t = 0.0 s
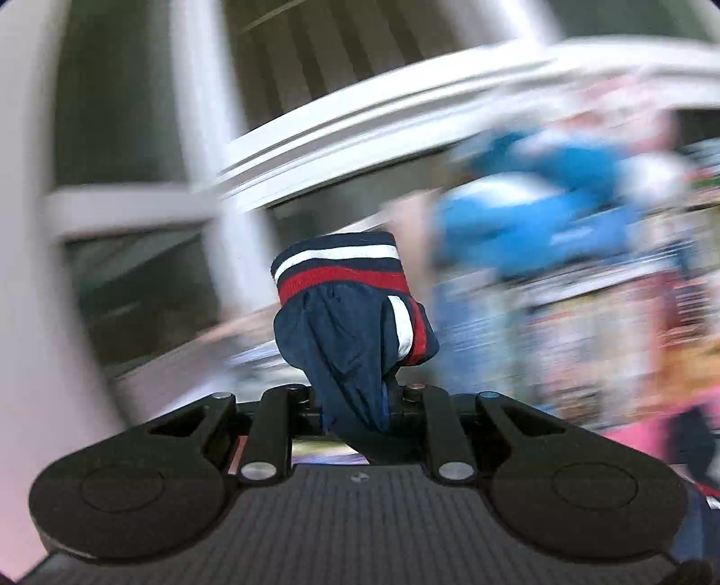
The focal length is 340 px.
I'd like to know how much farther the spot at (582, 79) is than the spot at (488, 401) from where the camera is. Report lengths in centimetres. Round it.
Approx. 31 centimeters.
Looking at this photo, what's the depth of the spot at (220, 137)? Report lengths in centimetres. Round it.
Approx. 61 centimeters.
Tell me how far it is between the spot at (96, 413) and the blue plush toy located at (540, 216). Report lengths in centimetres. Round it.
Approx. 61 centimeters.
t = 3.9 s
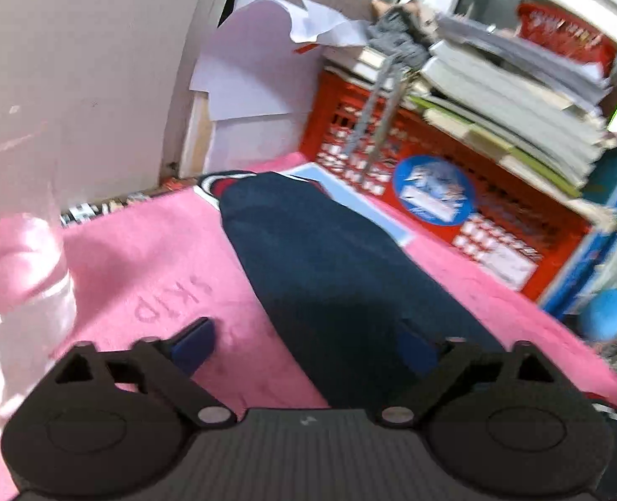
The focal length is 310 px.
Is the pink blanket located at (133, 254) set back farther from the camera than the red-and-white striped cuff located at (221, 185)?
No.
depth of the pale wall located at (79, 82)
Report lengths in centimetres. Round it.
Approx. 14 centimeters.
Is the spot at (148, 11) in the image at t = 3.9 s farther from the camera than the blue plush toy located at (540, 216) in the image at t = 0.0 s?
No.
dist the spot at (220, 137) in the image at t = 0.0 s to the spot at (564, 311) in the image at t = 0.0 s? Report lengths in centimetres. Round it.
Approx. 68 centimeters.
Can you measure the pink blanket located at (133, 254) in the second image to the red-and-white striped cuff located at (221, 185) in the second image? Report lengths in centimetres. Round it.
Approx. 12 centimeters.
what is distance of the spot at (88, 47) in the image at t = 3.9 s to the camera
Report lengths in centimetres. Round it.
Approx. 13 centimeters.
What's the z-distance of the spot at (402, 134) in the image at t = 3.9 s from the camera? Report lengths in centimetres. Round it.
Approx. 33 centimeters.
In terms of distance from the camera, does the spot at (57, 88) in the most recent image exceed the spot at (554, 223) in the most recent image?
No.
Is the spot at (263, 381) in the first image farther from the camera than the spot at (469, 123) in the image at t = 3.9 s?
Yes.
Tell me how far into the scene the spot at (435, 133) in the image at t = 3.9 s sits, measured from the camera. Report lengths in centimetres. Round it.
Approx. 31 centimeters.
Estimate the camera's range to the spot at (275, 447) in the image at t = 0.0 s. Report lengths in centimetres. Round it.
Approx. 7 centimeters.
